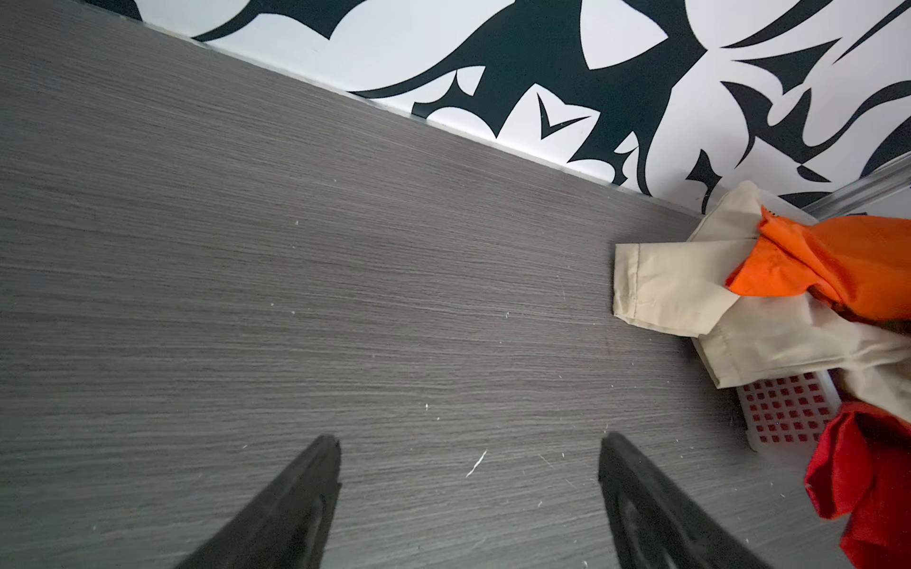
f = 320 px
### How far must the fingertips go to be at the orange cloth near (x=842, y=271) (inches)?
17.3

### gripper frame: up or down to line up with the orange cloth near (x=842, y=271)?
down

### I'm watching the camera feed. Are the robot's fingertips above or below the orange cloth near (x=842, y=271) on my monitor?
below

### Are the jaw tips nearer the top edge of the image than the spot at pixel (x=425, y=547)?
yes

